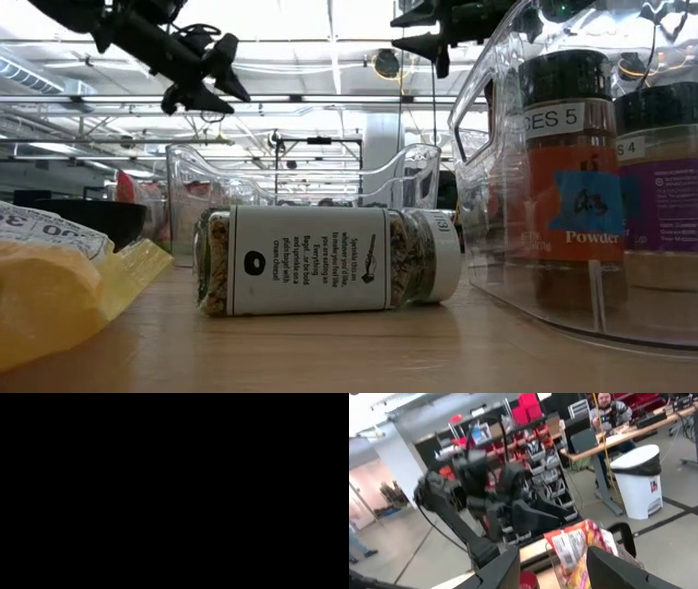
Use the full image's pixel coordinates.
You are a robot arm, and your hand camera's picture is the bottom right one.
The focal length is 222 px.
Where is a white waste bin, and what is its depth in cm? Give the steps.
Location: (640, 478)
Edge pixels: (632, 450), (654, 512)
Size in pixels = √((654 − 632)² + (512 − 450)²) = 66 px
Actual size ≈ 61.6 cm
Depth = focal length × actual size ÷ size in pixels = 222 × 61.6 ÷ 66 = 207.2 cm
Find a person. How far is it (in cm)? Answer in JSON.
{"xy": [609, 407], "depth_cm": 257.6}
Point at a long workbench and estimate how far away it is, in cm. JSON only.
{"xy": [640, 434], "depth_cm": 198.4}
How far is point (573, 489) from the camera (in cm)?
343.9
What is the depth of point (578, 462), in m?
4.005
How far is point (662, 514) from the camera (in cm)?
203.8
